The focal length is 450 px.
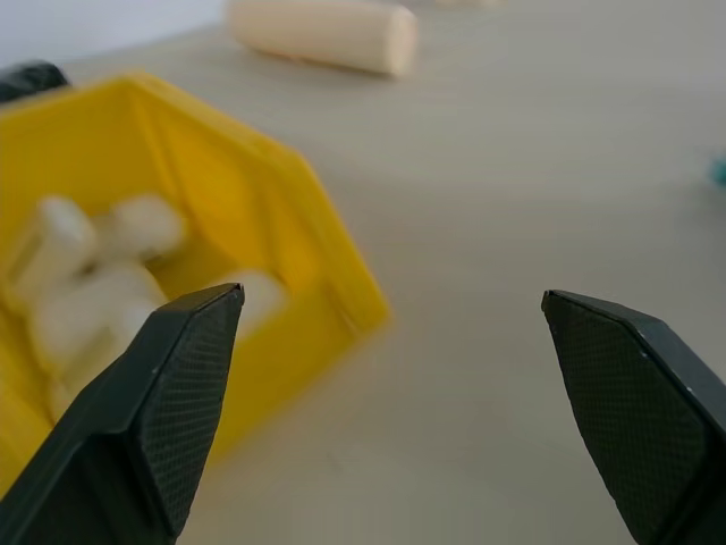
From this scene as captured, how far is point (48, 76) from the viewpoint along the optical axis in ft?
1.284

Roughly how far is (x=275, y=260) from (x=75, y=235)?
97 mm

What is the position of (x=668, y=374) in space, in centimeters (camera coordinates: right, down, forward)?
(4.4, 1.4, 6.4)

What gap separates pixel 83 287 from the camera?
0.195 meters

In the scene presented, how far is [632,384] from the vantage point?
0.069 m

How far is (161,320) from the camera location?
7.5 centimetres

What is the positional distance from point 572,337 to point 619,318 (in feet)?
0.038

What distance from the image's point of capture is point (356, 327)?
15.7cm

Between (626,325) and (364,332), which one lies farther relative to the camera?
(364,332)

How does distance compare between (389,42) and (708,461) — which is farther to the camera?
(389,42)

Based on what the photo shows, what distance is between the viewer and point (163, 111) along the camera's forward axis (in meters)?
0.215

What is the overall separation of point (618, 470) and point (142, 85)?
247mm

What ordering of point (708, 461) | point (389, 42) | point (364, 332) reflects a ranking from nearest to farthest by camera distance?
point (708, 461), point (364, 332), point (389, 42)

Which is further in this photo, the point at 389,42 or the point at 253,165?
the point at 389,42

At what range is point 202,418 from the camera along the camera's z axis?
0.238ft

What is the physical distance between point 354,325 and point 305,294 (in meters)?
0.020

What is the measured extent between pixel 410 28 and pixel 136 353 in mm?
413

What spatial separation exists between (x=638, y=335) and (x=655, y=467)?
0.020m

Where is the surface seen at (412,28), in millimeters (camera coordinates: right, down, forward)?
(45, -223, 402)

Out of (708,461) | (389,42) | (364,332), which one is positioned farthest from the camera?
(389,42)

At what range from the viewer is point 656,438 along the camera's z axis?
0.210 feet

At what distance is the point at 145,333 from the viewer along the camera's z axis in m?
0.072

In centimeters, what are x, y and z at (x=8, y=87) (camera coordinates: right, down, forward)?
(-29.4, -15.5, 36.6)
